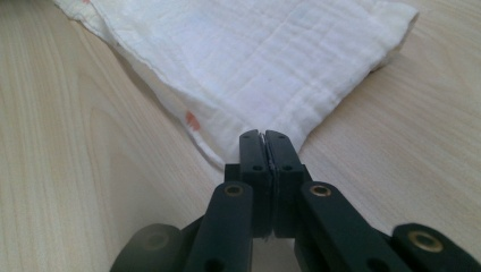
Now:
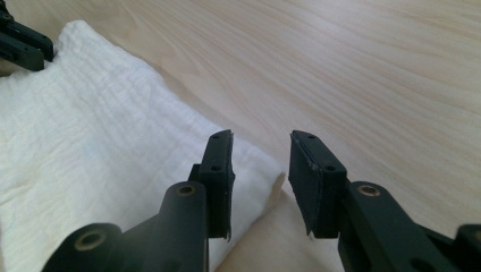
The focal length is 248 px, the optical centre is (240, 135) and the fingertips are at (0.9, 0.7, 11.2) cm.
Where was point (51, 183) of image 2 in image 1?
[165, 38]
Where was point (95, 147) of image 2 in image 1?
[202, 17]
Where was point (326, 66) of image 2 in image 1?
out of view
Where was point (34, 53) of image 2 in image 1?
out of view
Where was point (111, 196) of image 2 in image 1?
[225, 55]
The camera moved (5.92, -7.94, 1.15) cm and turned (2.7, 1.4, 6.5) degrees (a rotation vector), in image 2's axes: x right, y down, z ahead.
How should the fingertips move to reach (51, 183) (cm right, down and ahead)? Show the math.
Match in image 1: (165, 38)
Lens distortion: small
Corrected for the turn = (165, 38) rotated by (-2.7, -1.4, -6.5) degrees = (150, 60)
Disparity in y = 60 - 183 = -123 px
Pixels from centre = 60 - 135 = -75 px
Depth = (focal length * move down - pixels from centre * move ahead) / disparity = (248 * (-7.94) - (-75) * 1.15) / (-123) = (-1969.12 - (-86.25)) / (-123) = -1882.87 / (-123) = 15.3 cm
Right of the camera = (x - centre x) * depth / focal length = (51 - 240) * 15.3 / 248 = -11.7 cm
Down from the camera = (y - centre y) * depth / focal length = (183 - 135) * 15.3 / 248 = 3.0 cm
Offset = (right, down, depth) - fingertips = (-11.7, 3.0, 15.3) - (0.9, 0.7, 11.2) = (-12.6, 2.3, 4.1) cm
If I closed now, would that point be between the fingertips? no
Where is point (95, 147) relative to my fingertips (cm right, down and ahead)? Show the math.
Match in image 1: (202, 17)
Lens distortion: small
Corrected for the turn = (202, 17) rotated by (-2.7, -1.4, -6.5) degrees = (184, 36)
Disparity in y = 36 - 147 = -111 px
Pixels from centre = 36 - 135 = -99 px
Depth = (focal length * move down - pixels from centre * move ahead) / disparity = (248 * (-7.94) - (-99) * 1.15) / (-111) = (-1969.12 - (-113.85)) / (-111) = -1855.27 / (-111) = 16.7 cm
Right of the camera = (x - centre x) * depth / focal length = (95 - 240) * 16.7 / 248 = -9.8 cm
Down from the camera = (y - centre y) * depth / focal length = (147 - 135) * 16.7 / 248 = 0.8 cm
Offset = (right, down, depth) - fingertips = (-9.8, 0.8, 16.7) - (0.9, 0.7, 11.2) = (-10.7, 0.1, 5.5) cm
If I closed now, would that point be between the fingertips? no
